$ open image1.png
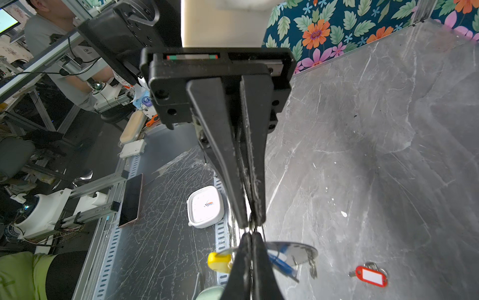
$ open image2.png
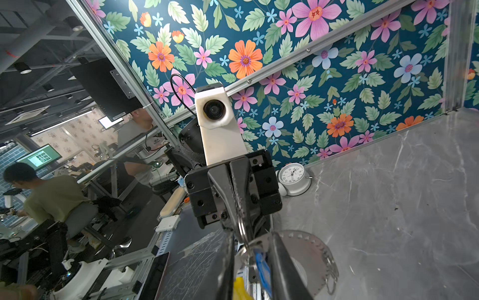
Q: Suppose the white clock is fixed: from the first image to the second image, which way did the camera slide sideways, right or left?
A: left
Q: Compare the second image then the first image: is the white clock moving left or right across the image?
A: left
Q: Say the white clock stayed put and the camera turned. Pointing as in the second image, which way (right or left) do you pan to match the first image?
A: right
